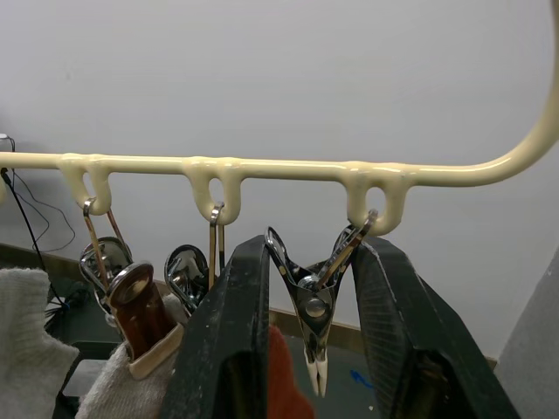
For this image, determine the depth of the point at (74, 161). 119 millimeters
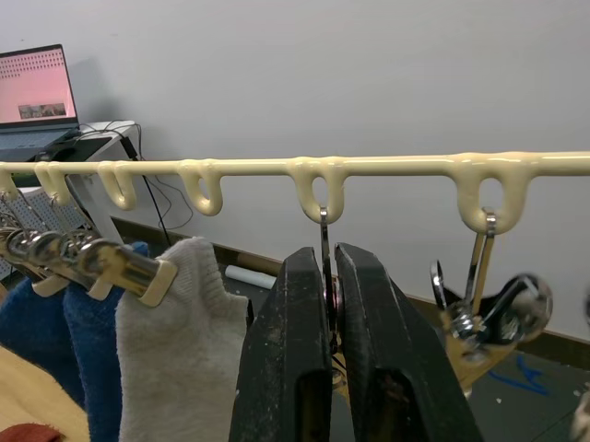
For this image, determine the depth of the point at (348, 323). 75 millimeters
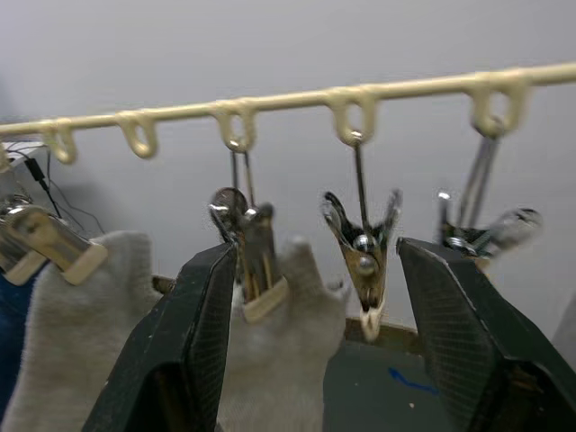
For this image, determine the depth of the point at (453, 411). 70 millimeters
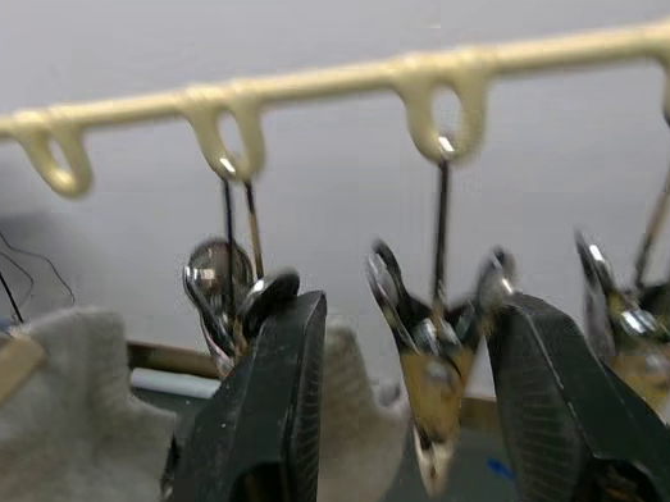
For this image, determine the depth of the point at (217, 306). 106 millimeters
